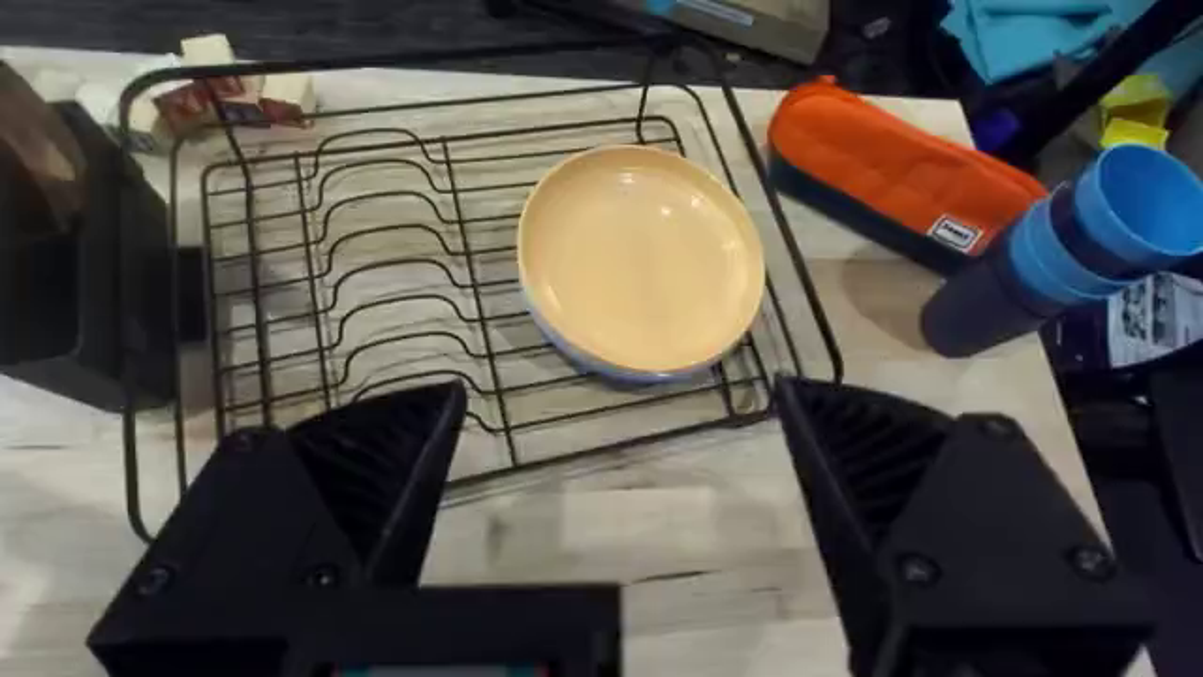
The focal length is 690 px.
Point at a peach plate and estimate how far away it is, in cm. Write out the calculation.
Location: (640, 262)
Endpoints: (518, 278), (761, 247)
Size in the image = √((761 − 518)² + (278 − 247)²) = 245 px
Actual size ≈ 17.6 cm
Distance = focal length × actual size ÷ size in the image = 690 × 17.6 ÷ 245 = 49.6 cm
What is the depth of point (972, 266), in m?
0.495
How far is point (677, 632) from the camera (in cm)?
44.3
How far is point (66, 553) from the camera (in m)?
0.405
